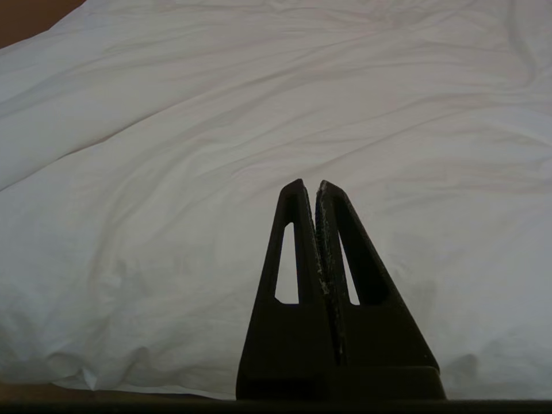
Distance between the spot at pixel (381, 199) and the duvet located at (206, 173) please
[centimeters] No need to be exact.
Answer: My estimate is 20 centimeters.
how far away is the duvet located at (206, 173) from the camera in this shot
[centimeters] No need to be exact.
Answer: Roughly 44 centimeters from the viewpoint.
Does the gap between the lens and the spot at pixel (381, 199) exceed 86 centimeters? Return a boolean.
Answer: false
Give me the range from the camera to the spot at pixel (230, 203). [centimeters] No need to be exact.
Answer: It's 40 centimeters away.
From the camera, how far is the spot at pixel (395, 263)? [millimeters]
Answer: Somewhere near 356 millimeters.
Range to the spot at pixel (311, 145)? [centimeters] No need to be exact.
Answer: That's 46 centimeters.
